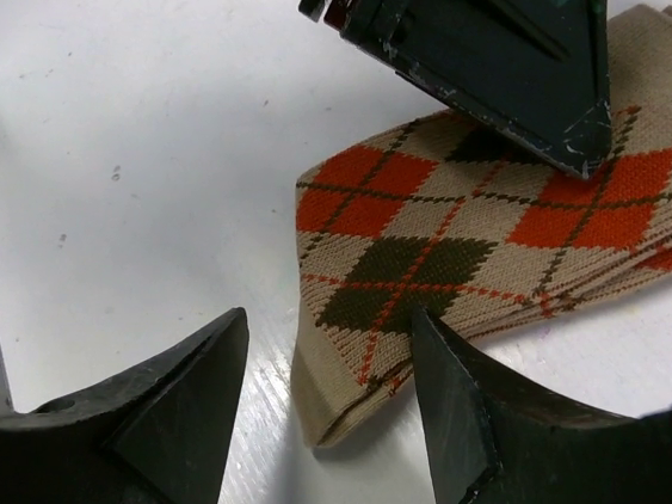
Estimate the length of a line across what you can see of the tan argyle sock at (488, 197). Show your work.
Physical span ~ 7.8 cm
Opposite edges: (445, 112), (548, 316)
Span in pixels = sqrt((548 - 445)**2 + (316 - 112)**2) = 229 px
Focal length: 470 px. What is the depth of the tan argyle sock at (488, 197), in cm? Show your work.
Distance = focal length * physical span / span in pixels = 470 * 7.8 / 229 = 16.0 cm
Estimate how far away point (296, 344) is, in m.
0.163
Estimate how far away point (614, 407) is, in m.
0.135
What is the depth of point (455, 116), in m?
0.165
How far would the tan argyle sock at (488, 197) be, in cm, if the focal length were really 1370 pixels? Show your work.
Distance = focal length * physical span / span in pixels = 1370 * 7.8 / 229 = 46.7 cm
